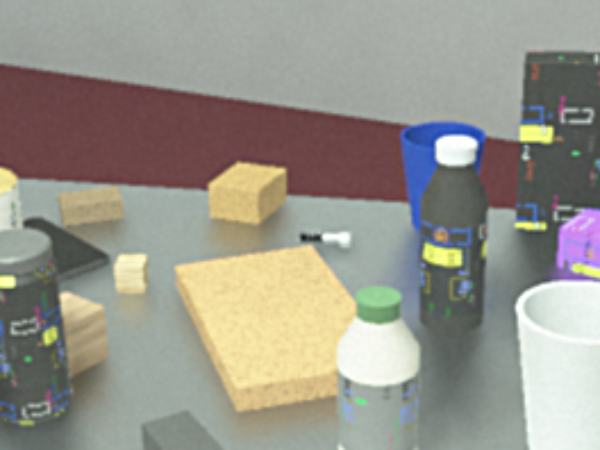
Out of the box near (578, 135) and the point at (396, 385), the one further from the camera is the box near (578, 135).
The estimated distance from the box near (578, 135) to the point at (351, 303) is 11.5 inches.
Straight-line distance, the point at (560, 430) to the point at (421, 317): 9.0 inches.
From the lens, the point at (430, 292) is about 40.9 inches away.
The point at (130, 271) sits 43.9 inches from the camera.
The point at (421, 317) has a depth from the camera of 41.7 inches.
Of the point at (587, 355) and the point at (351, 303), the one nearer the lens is the point at (587, 355).
